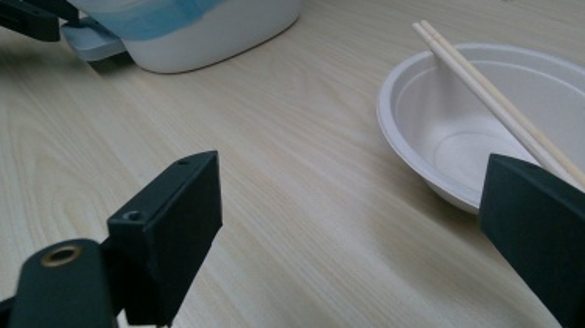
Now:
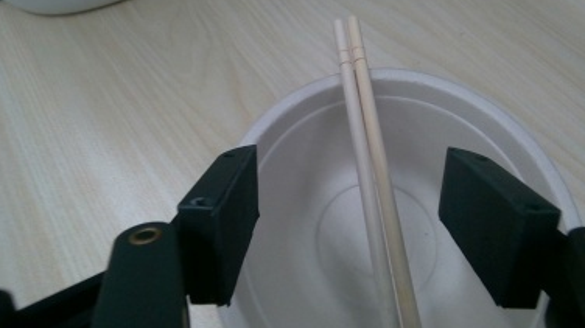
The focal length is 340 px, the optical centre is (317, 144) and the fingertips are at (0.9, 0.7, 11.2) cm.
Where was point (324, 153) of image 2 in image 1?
[425, 110]
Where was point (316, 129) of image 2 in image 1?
[420, 88]
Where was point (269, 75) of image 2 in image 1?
[356, 85]
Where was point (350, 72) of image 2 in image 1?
[439, 42]
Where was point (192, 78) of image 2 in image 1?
[298, 93]
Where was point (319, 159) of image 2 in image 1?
[423, 114]
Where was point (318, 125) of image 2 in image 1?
[420, 85]
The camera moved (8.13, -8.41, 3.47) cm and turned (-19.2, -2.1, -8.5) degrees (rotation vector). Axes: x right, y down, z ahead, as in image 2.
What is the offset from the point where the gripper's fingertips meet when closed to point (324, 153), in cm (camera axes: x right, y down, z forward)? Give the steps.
In image 1: (425, 110)
Lens distortion: small
With the camera's turn undone = (425, 110) rotated by (19.2, 2.1, 8.5) degrees = (463, 5)
Disparity in y = 5 − 153 = -148 px
Pixels from centre = 5 − 144 = -139 px
Depth = (focal length × move down − pixels from centre × move ahead) ÷ disparity = (340 × (-8.41) − (-139) × 3.47) ÷ (-148) = (-2859.4 − (-482.33)) ÷ (-148) = -2377.07 ÷ (-148) = 16.1 cm
Right of the camera = (x − centre x) × depth ÷ focal length = (324 − 317) × 16.1 ÷ 340 = 0.3 cm
Down from the camera = (y − centre y) × depth ÷ focal length = (153 − 144) × 16.1 ÷ 340 = 0.4 cm
Offset = (right, down, depth) − fingertips = (0.3, 0.4, 16.1) − (0.9, 0.7, 11.2) = (-0.6, -0.3, 4.9) cm
Between the fingers? no
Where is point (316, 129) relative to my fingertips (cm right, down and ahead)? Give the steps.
In image 1: (420, 88)
Lens distortion: small
With the camera's turn undone = (420, 88) rotated by (19.2, 2.1, 8.5) degrees = (464, -22)
Disparity in y = -22 − 129 = -151 px
Pixels from centre = -22 − 144 = -166 px
Depth = (focal length × move down − pixels from centre × move ahead) ÷ disparity = (340 × (-8.41) − (-166) × 3.47) ÷ (-151) = (-2859.4 − (-576.02)) ÷ (-151) = -2283.38 ÷ (-151) = 15.1 cm
Right of the camera = (x − centre x) × depth ÷ focal length = (316 − 317) × 15.1 ÷ 340 = 0.0 cm
Down from the camera = (y − centre y) × depth ÷ focal length = (129 − 144) × 15.1 ÷ 340 = -0.7 cm
Offset = (right, down, depth) − fingertips = (0.0, -0.7, 15.1) − (0.9, 0.7, 11.2) = (-0.9, -1.4, 3.9) cm
Between the fingers? no
